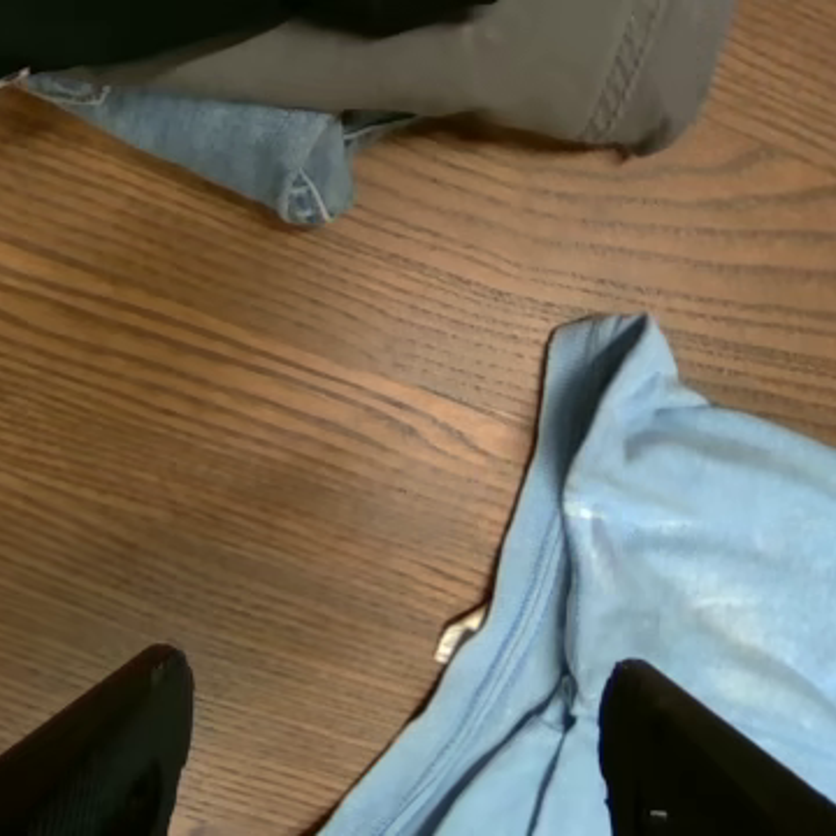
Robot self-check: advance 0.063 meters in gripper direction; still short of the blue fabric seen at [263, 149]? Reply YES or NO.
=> YES.
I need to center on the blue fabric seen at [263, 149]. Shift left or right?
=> left
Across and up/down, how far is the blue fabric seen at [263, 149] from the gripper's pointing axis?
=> 0.038 meters left and 0.048 meters up.
